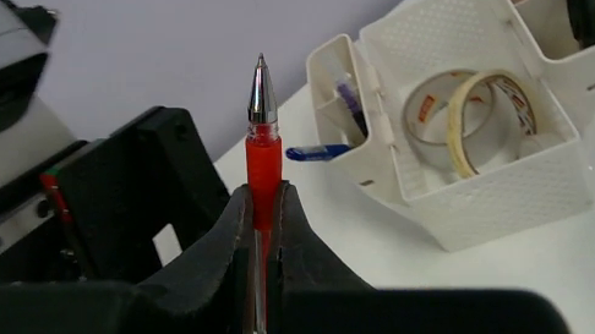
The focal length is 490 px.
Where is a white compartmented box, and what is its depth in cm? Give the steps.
Pixel: (467, 27)
Edges: (415, 3), (544, 223)
Apparent span = sqrt((544 - 415)^2 + (223 - 3)^2) = 255 px
Actual span ≈ 22.3 cm
Depth = focal length * actual span / apparent span = 490 * 22.3 / 255 = 42.9 cm
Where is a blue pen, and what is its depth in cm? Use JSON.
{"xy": [314, 152], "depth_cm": 36.3}
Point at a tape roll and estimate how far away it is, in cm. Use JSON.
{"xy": [505, 81], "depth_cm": 40.8}
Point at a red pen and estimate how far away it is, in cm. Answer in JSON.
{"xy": [262, 143], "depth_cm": 13.5}
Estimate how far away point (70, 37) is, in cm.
50.9
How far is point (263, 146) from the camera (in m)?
0.14
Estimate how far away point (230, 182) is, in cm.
60.8
